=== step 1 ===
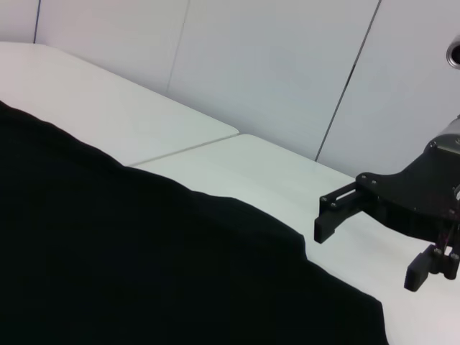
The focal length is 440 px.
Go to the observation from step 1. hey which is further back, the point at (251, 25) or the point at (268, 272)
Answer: the point at (251, 25)
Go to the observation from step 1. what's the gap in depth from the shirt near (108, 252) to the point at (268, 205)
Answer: 21.9 centimetres
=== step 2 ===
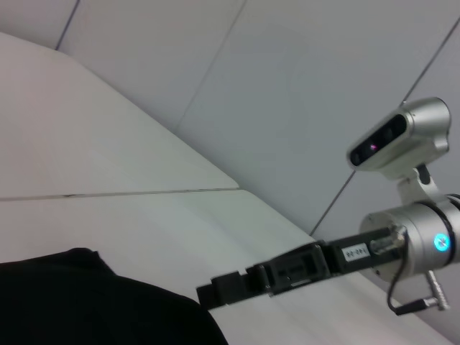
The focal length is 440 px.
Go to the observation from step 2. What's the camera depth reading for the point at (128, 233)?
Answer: 48.1 centimetres
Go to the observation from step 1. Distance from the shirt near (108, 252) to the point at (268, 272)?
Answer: 16.0 centimetres
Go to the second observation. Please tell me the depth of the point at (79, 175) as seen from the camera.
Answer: 54.5 centimetres
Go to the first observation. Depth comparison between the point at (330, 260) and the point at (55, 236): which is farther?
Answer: the point at (330, 260)
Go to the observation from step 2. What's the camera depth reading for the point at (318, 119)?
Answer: 87.6 centimetres
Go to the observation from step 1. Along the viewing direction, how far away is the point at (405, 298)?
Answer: 50.0 centimetres
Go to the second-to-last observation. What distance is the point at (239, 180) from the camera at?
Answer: 68.4 centimetres
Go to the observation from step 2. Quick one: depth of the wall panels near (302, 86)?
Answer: 88.7 centimetres
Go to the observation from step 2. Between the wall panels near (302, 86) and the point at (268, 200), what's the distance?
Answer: 24.4 centimetres
